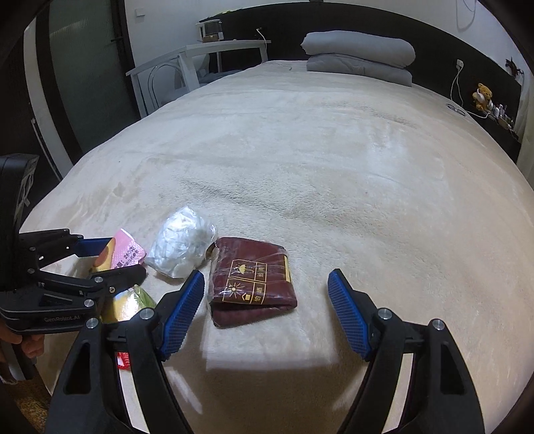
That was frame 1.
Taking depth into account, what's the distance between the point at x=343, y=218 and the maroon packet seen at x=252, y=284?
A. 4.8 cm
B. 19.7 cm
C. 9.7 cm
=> C
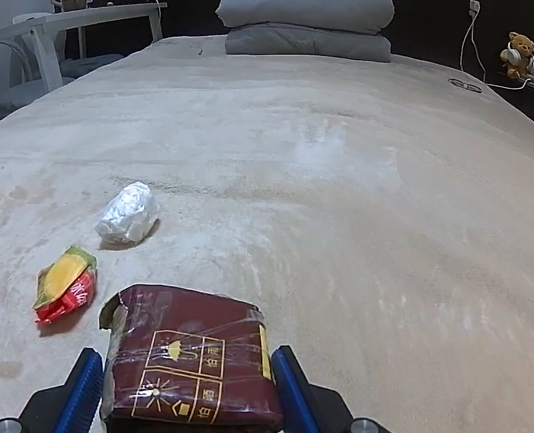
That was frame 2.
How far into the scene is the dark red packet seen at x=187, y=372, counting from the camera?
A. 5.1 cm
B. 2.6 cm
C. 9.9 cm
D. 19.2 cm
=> C
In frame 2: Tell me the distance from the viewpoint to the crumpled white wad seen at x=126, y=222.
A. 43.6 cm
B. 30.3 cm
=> B
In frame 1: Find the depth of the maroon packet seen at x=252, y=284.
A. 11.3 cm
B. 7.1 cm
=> A
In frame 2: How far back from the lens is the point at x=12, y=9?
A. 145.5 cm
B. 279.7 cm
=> A
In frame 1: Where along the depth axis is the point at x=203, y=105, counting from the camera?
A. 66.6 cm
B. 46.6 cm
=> B
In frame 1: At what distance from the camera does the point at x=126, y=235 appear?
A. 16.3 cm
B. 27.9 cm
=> A
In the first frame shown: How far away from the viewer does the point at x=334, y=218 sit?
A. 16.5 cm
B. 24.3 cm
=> A
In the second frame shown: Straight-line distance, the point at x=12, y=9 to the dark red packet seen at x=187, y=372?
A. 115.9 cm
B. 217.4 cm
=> B
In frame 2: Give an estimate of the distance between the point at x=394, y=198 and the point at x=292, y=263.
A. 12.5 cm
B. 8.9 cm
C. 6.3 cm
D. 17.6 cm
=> D
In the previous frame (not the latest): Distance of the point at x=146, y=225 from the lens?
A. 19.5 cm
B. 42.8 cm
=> A
